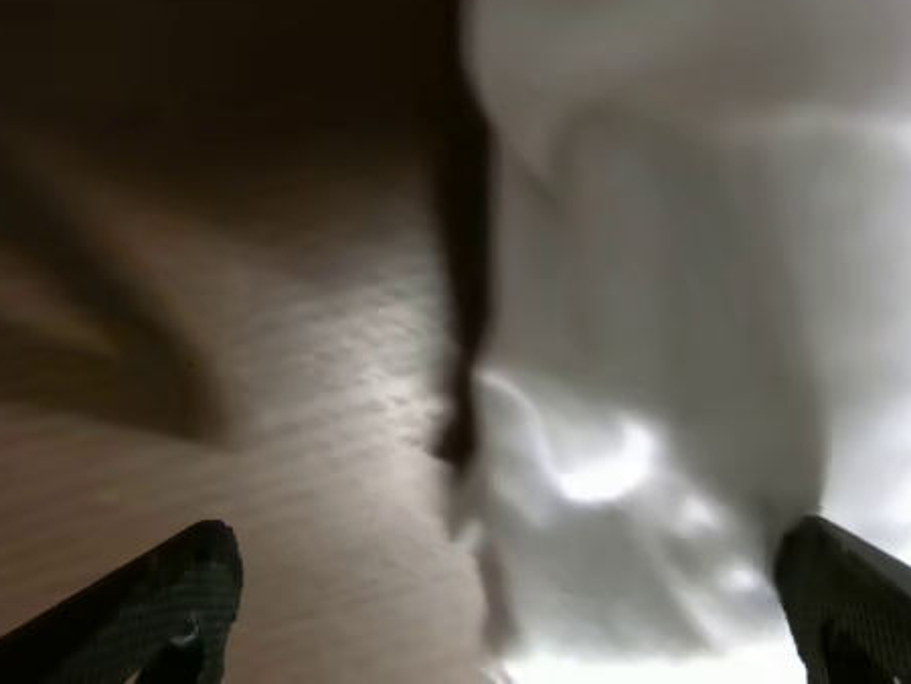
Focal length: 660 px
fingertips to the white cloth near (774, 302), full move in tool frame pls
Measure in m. right 0.041 metres, up 0.031 metres, forward 0.020 metres
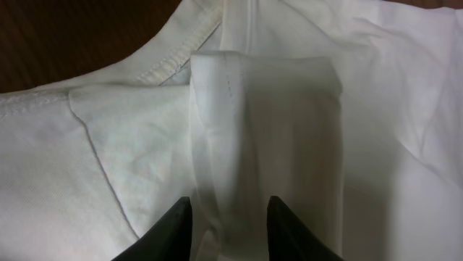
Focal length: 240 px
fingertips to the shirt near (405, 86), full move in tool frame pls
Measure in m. right 0.119 metres, up 0.032 metres, forward 0.085 metres
